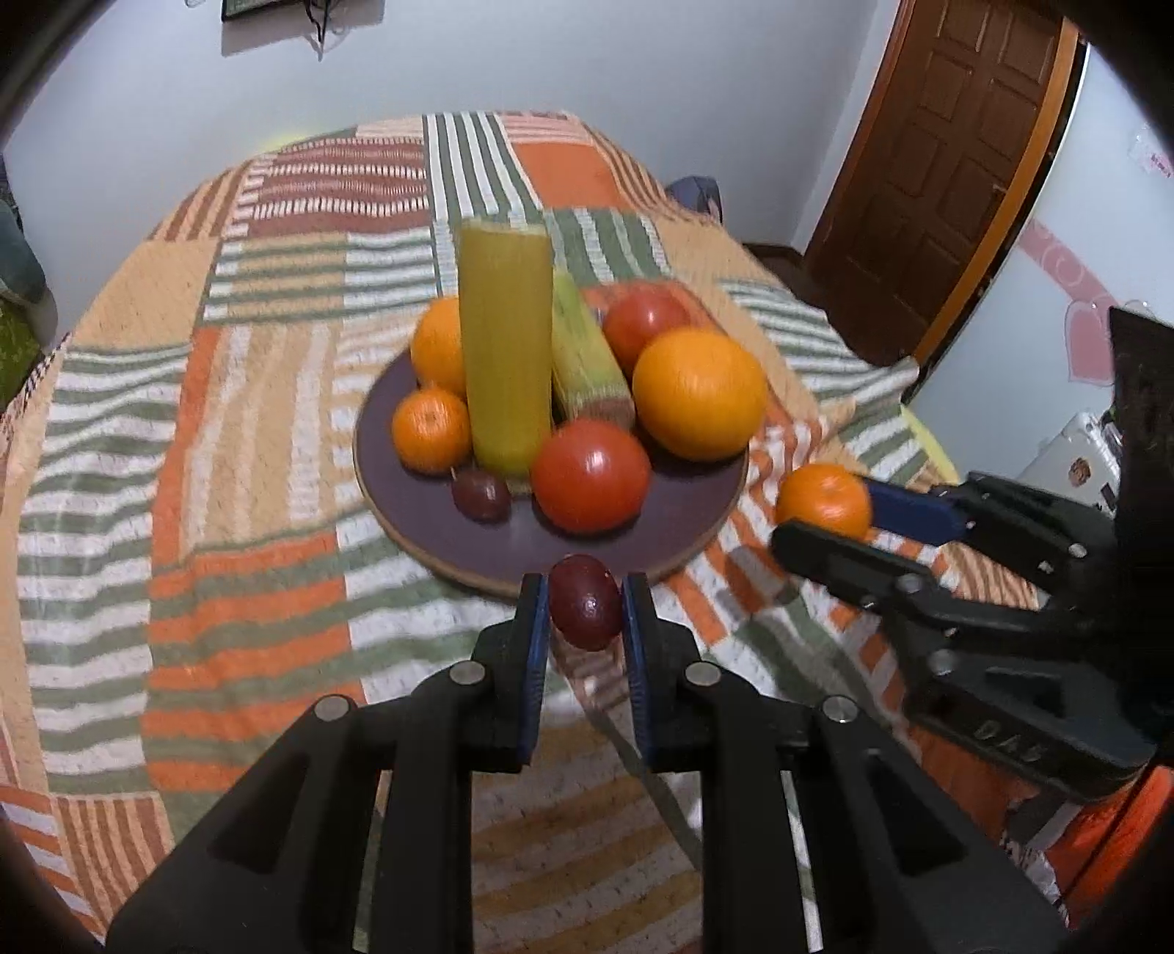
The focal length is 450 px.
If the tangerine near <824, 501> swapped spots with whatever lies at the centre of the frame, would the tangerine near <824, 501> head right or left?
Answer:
left
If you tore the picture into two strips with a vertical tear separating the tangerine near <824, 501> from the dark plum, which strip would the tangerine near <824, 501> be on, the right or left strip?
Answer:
right
